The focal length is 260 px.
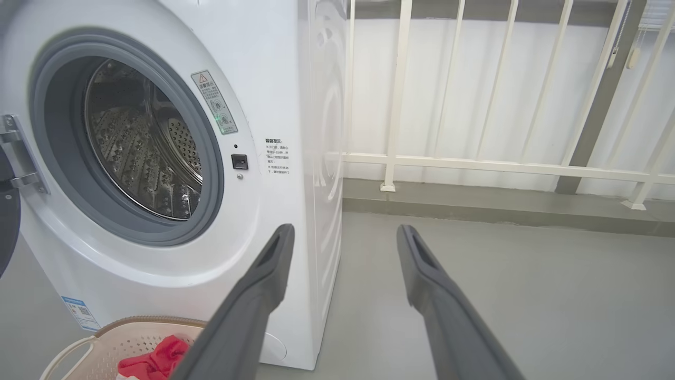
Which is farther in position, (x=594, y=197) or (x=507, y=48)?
(x=594, y=197)

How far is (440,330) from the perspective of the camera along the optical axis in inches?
2.68

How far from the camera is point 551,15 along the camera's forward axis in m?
0.990

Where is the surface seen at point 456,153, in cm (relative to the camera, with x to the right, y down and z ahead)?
(60.2, -28.3, 129.4)

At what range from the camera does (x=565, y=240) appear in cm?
104.0

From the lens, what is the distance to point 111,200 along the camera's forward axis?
1.636ft

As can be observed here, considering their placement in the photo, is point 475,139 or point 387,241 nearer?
point 387,241

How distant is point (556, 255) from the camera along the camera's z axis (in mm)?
949

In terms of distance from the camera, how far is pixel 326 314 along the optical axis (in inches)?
25.65

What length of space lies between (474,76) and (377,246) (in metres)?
0.880

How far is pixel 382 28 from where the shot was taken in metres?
1.114

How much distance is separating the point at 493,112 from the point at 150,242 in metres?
1.381

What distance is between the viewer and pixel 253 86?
12.07 inches

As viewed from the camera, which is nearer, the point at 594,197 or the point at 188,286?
the point at 188,286

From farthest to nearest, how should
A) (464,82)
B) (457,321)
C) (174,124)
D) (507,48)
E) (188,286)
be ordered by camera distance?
1. (464,82)
2. (507,48)
3. (174,124)
4. (188,286)
5. (457,321)

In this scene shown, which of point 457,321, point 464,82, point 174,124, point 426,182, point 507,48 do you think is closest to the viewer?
point 457,321

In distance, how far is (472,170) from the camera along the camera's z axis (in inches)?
53.45

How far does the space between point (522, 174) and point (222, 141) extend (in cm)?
148.9

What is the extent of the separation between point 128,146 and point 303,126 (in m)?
0.614

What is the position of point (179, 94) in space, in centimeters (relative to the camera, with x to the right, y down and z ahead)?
(-20.7, -15.3, 33.8)

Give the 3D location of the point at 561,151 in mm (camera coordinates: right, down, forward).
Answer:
(1116, -293, 1251)

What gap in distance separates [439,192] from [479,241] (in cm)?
34.1

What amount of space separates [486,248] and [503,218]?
0.890ft
